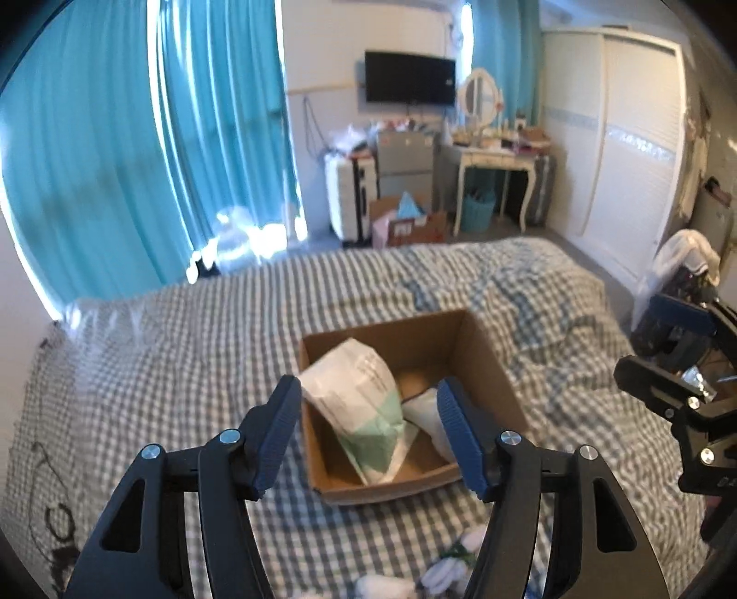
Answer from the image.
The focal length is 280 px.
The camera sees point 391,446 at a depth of 29.0 centimetres.
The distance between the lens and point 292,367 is 41.6 centimetres.
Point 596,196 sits 160.1 centimetres from the camera.
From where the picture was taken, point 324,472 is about 28.2 centimetres away.
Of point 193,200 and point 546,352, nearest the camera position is point 546,352.
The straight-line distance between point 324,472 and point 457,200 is 211.2 centimetres.
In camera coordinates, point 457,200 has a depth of 197.4 centimetres.
